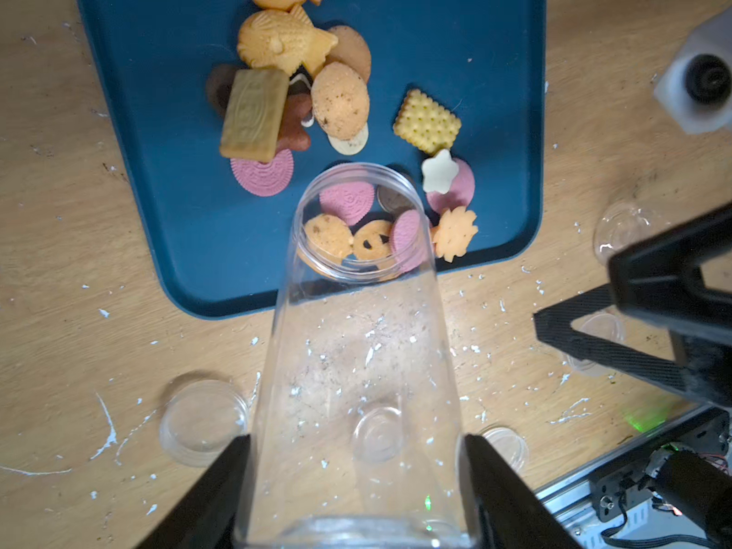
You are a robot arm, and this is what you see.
Operator: How far off is the cookies near x=300, y=100 from whoever took this picture?
Robot: about 206 mm
Operator: Say how far the spot at x=174, y=203 is from the blue tray near x=169, y=190.
Robot: about 9 mm
Operator: Can you tell how far the blue tray near x=169, y=190 is from the camera?
Robot: about 206 mm
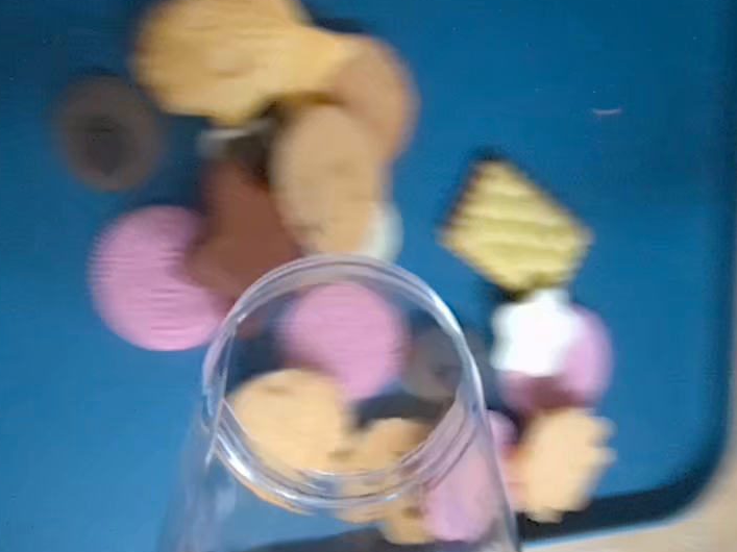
Operator: How far off is the spot at x=107, y=371 from whoever took this picture?
Robot: about 221 mm
Operator: Say how far the spot at x=537, y=336 is from the spot at x=468, y=129.
Robot: about 74 mm
Operator: Can you tell how far the spot at x=468, y=129 is from the camera?
Robot: about 266 mm
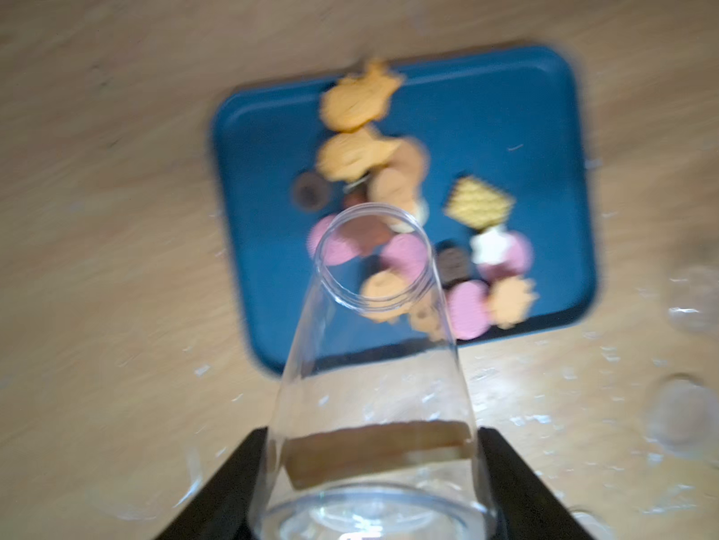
Operator: How far off is the spot at x=96, y=98 from whoever took this picture?
Robot: about 245 mm
Operator: Say how far the spot at x=69, y=332 is from the spot at x=175, y=416.
Robot: about 106 mm
Operator: Can you tell how far the spot at x=424, y=69 is from the camera?
Robot: about 249 mm
